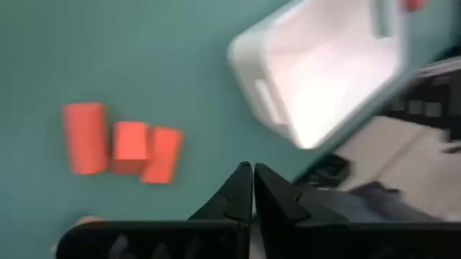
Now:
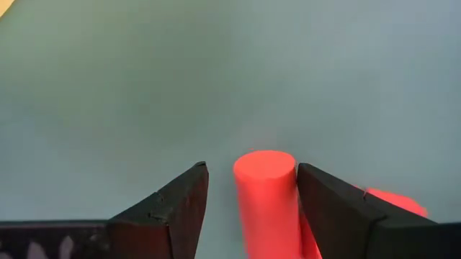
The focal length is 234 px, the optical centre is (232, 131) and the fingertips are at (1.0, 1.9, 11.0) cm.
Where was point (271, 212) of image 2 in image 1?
[86, 136]
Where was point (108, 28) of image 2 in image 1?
out of view
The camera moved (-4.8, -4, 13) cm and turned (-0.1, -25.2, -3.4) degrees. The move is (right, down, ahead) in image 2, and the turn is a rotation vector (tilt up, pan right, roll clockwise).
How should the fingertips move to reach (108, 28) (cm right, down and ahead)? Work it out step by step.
Match in image 1: out of view, so can't triangulate
Estimated depth ≈ 10.2 cm
Right of the camera = (x − centre x) × depth ÷ focal length = (108 − 232) × 10.2 ÷ 234 = -5.4 cm
Down from the camera = (y − centre y) × depth ÷ focal length = (28 − 131) × 10.2 ÷ 234 = -4.5 cm
From the fingertips = (right, down, depth) − fingertips = (-5.4, -4.5, 10.2) − (1.0, 1.9, 11.0) = (-6.4, -6.4, -0.8) cm
Between the fingers? no
